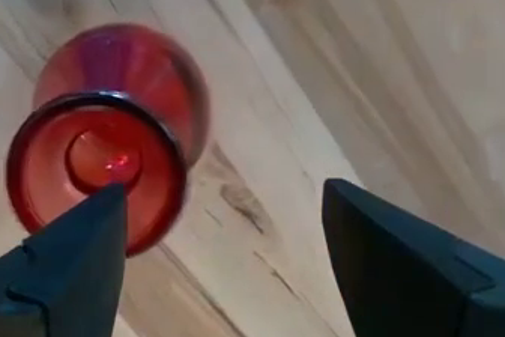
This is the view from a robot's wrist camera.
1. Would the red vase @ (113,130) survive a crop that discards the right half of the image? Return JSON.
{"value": "yes"}
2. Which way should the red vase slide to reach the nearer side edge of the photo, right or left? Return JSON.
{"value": "left"}
